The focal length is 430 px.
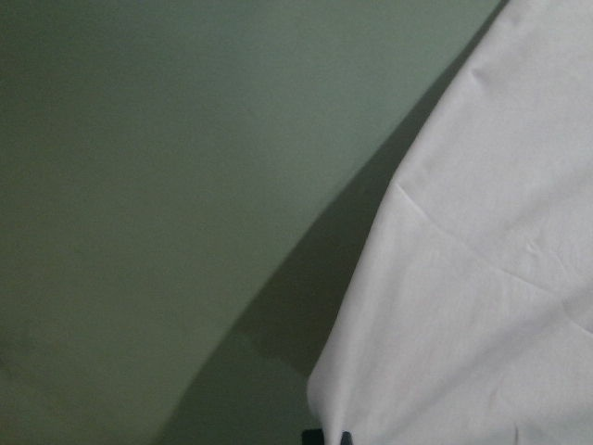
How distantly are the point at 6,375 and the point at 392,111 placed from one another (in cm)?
22.8

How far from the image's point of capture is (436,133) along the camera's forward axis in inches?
8.84

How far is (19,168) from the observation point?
20.9 centimetres

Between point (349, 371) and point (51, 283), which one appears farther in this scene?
point (51, 283)

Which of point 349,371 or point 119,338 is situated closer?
point 349,371

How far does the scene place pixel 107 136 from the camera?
0.698 ft

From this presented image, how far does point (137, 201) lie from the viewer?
0.212 m

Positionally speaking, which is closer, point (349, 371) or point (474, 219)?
point (349, 371)

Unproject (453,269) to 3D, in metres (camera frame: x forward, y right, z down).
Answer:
(0.231, 0.084, 0.024)

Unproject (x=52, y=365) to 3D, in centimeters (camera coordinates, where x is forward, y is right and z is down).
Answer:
(20.4, -11.6, 6.7)

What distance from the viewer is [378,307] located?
21.5 centimetres

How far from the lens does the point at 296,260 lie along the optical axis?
21.6 centimetres

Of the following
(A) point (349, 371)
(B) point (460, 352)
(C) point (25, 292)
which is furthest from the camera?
(B) point (460, 352)

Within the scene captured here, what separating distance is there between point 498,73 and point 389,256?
0.114 m

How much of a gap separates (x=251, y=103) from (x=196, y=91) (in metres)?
0.028

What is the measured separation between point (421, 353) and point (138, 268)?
14.8 centimetres

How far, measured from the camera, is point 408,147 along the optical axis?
22.4 cm

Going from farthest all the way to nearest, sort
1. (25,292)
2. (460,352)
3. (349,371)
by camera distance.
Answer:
(460,352)
(25,292)
(349,371)

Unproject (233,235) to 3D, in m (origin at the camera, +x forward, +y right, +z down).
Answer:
(0.214, -0.032, 0.005)

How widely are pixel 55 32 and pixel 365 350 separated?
0.218 m

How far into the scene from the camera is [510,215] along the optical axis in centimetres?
23.6

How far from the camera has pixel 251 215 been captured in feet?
0.707

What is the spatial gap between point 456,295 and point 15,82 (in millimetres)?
249
